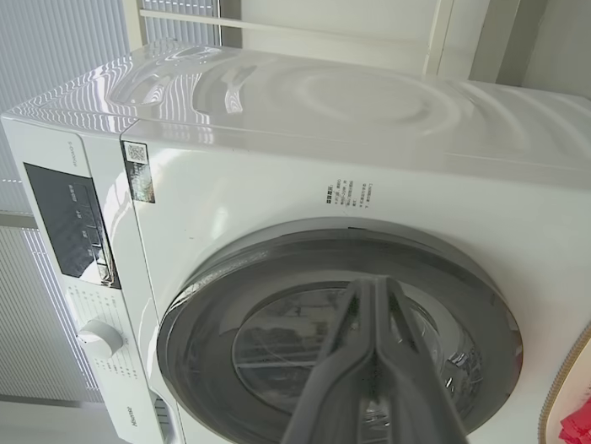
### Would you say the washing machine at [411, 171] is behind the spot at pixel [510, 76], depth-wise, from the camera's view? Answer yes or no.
no

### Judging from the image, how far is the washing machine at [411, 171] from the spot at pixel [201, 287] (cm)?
25.3 cm

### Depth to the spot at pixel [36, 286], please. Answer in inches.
69.4 in

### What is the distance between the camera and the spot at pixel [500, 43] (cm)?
112.7 cm

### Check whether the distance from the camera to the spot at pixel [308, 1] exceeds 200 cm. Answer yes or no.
no

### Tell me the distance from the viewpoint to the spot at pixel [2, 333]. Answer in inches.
74.9 in

